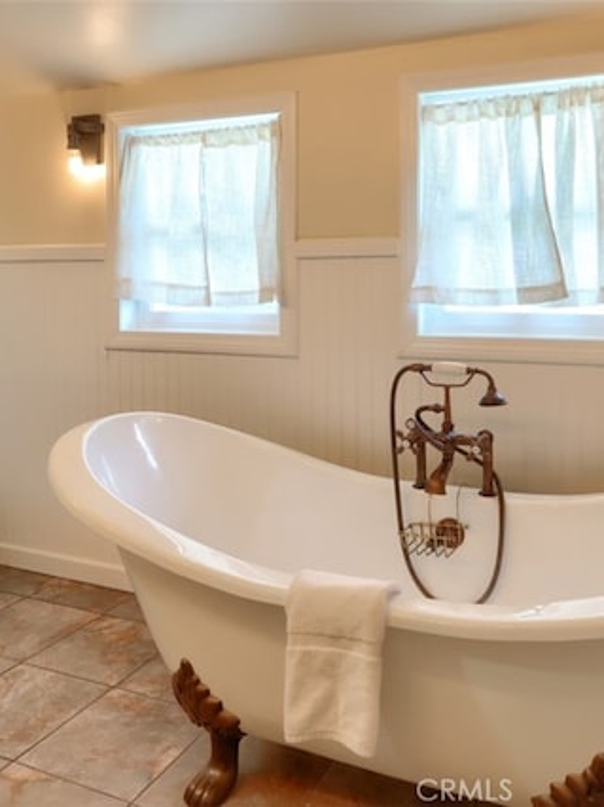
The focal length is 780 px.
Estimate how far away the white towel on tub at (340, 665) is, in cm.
145.4
